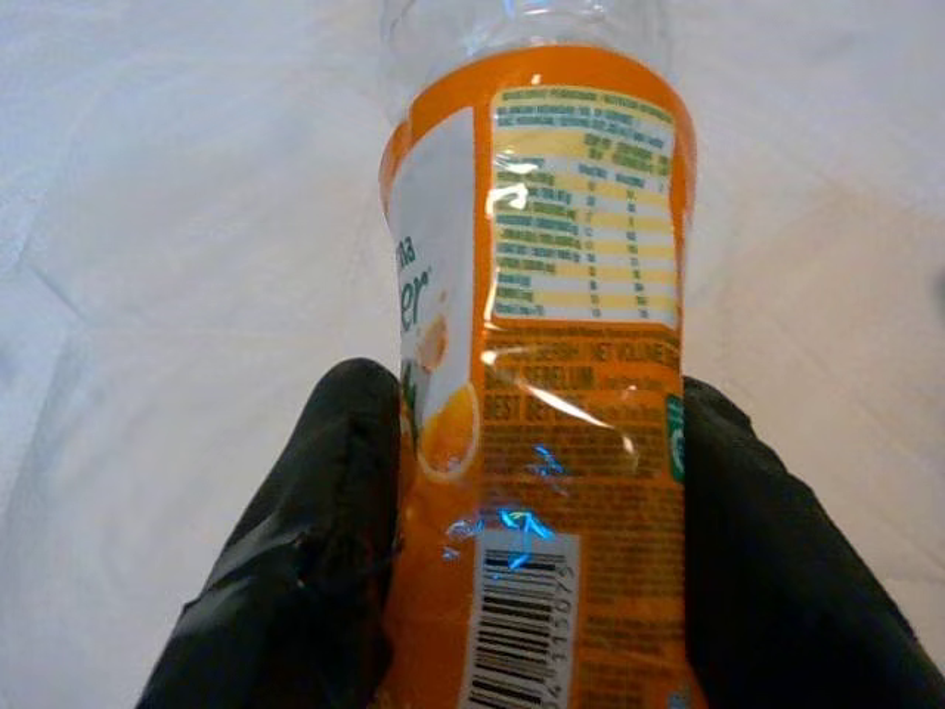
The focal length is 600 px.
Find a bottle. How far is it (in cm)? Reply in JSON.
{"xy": [539, 161], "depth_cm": 6.8}
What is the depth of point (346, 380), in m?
0.079
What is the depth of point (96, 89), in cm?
22.4
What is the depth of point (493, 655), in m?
0.059
